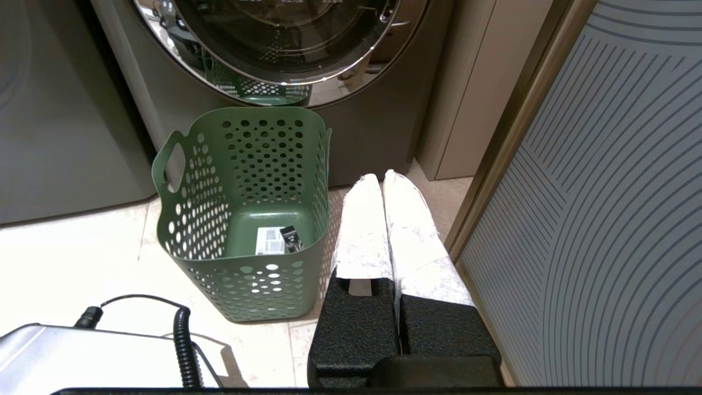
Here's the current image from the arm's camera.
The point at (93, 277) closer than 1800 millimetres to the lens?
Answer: yes
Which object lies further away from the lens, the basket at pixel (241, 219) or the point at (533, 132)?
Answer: the basket at pixel (241, 219)
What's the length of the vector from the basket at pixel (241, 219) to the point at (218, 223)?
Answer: 102 millimetres
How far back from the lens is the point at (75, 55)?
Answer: 649 millimetres
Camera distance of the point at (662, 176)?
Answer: 348 millimetres
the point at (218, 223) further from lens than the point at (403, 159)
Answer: no
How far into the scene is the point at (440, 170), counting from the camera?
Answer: 1041 millimetres
